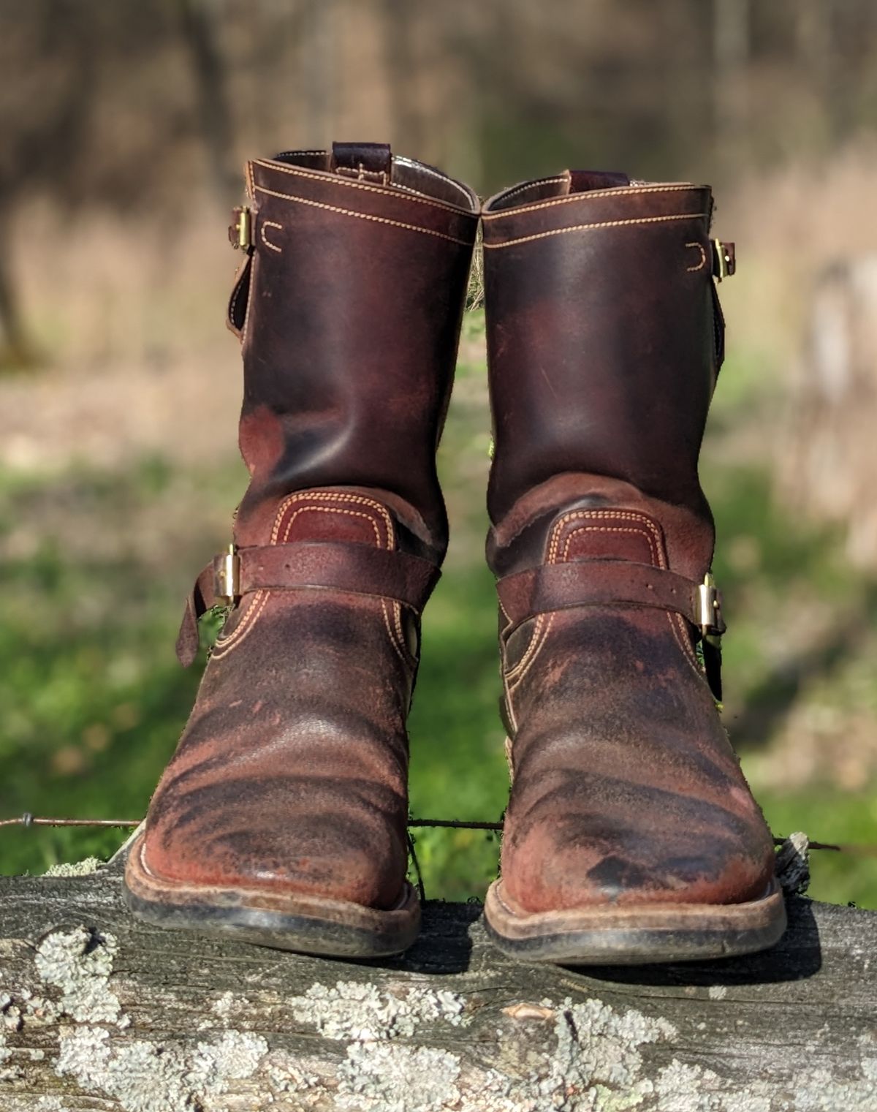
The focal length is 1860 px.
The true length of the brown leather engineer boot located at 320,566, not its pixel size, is 13.0 inches.
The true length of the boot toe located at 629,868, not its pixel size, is 3.8 inches.
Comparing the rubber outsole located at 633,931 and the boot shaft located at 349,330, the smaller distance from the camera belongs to the rubber outsole.
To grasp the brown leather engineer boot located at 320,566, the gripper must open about 3.6 inches.
